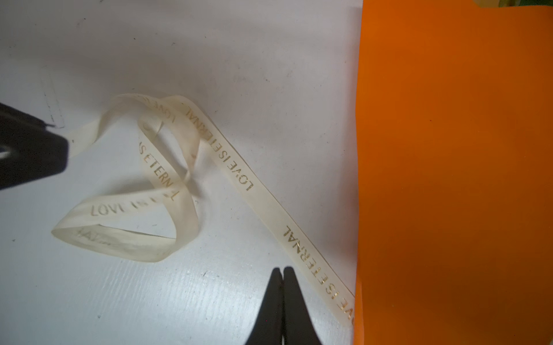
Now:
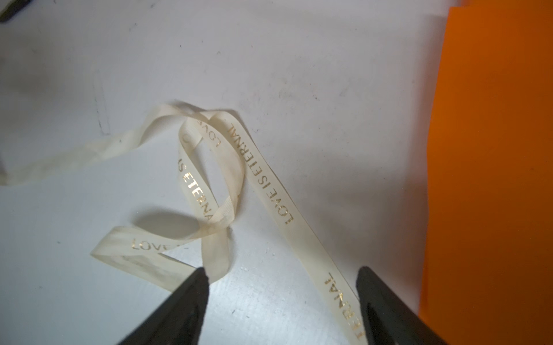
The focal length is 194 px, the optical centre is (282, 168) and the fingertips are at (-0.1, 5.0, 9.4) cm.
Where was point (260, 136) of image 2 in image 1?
[219, 116]
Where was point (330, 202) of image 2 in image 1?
[284, 167]
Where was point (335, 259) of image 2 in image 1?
[292, 214]
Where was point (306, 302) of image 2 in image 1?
[270, 253]
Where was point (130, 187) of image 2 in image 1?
[90, 174]
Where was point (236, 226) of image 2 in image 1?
[201, 198]
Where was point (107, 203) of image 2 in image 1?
[66, 190]
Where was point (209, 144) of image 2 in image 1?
[170, 127]
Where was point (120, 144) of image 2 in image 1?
[75, 144]
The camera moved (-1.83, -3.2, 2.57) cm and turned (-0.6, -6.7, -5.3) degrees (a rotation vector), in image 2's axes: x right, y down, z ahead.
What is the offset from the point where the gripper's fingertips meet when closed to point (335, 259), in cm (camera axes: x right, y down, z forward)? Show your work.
Match in image 1: (292, 214)
Lens distortion: small
Without the rotation = (292, 214) rotated by (0.6, 6.7, 5.3) degrees = (311, 214)
Disparity in y = 214 − 259 = -45 px
Pixels from centre = 214 − 168 = 46 px
Depth = (focal length × move down − pixels from centre × move ahead) / disparity = (194 × (-3.2) − 46 × 2.57) / (-45) = (-620.8 − 118.22) / (-45) = -739.02 / (-45) = 16.4 cm
Right of the camera ≈ 4.5 cm
Down from the camera ≈ 7.3 cm
Offset = (right, down, depth) − fingertips = (4.5, 7.3, 16.4) − (-0.1, 5.0, 9.4) = (4.6, 2.3, 7.0) cm
Would the fingertips close on that exact spot? no
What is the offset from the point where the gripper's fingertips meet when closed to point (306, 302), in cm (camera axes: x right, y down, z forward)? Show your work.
Match in image 1: (270, 253)
Lens distortion: small
Without the rotation = (270, 253) rotated by (0.6, 6.7, 5.3) degrees = (285, 250)
Disparity in y = 250 − 302 = -52 px
Pixels from centre = 250 − 168 = 82 px
Depth = (focal length × move down − pixels from centre × move ahead) / disparity = (194 × (-3.2) − 82 × 2.57) / (-52) = (-620.8 − 210.74) / (-52) = -831.54 / (-52) = 16.0 cm
Right of the camera ≈ 2.0 cm
Down from the camera ≈ 10.5 cm
Offset = (right, down, depth) − fingertips = (2.0, 10.5, 16.0) − (-0.1, 5.0, 9.4) = (2.1, 5.5, 6.6) cm
Would the fingertips close on that exact spot? no
